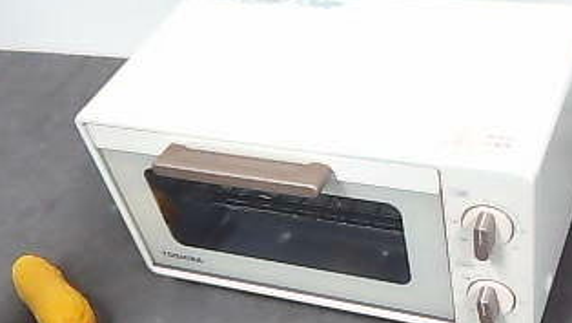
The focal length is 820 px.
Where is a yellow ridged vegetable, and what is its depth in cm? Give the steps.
Location: (62, 312)
Opposite edges: (32, 313), (71, 286)
Size in pixels = sqrt((71 - 32)^2 + (313 - 286)^2) = 47 px
Real size: about 4.0 cm
Distance = focal length * real size / size in pixels = 820 * 4.0 / 47 = 69.8 cm
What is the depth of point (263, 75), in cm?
63.1
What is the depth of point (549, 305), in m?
0.71
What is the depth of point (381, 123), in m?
0.57
